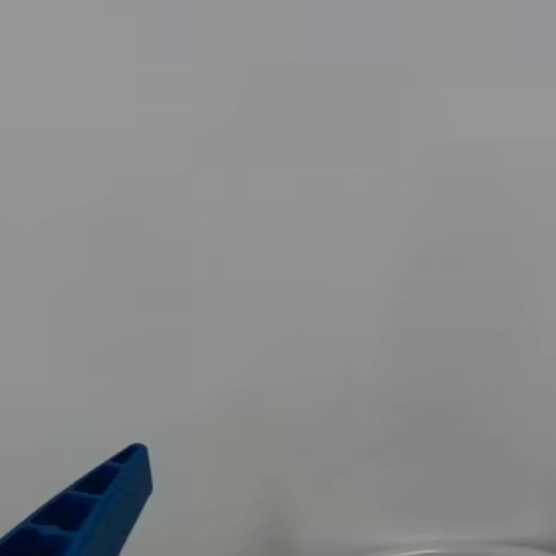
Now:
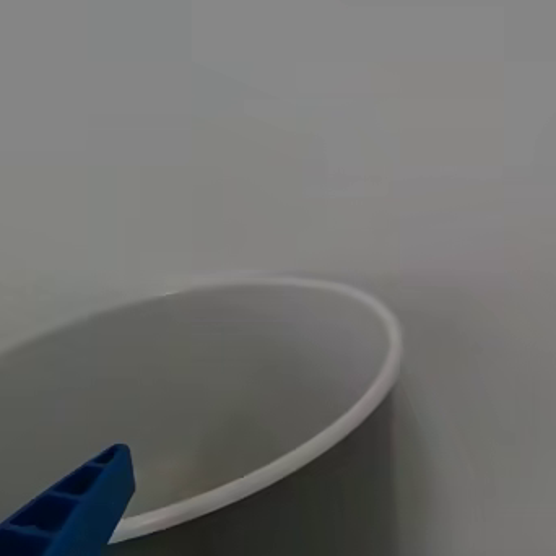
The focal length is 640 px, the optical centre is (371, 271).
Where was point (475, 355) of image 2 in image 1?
out of view
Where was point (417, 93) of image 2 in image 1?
out of view
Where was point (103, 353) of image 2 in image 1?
out of view
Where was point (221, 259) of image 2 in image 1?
[451, 522]
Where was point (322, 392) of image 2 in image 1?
out of view
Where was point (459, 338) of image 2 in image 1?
out of view
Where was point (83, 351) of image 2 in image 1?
out of view
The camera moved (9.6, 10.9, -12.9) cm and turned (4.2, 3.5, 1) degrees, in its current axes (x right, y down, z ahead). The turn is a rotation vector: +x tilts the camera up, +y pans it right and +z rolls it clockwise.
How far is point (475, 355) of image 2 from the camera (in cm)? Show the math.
Match in image 1: out of view, so can't triangulate
Depth ≈ 36.3 cm
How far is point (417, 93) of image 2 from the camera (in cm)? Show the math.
Match in image 1: out of view, so can't triangulate
Depth ≈ 32.0 cm
